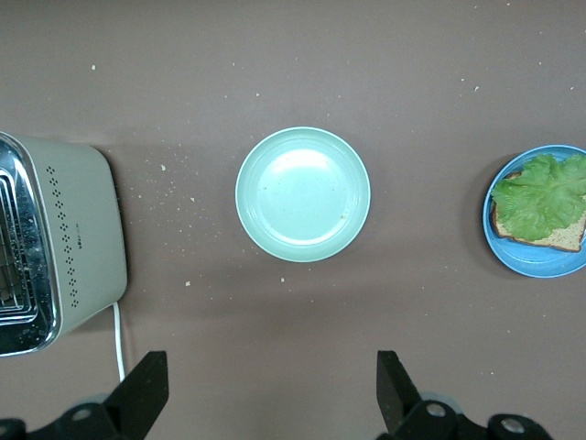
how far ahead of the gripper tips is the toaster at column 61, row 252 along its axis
about 232 mm
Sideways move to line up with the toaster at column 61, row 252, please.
253 mm left
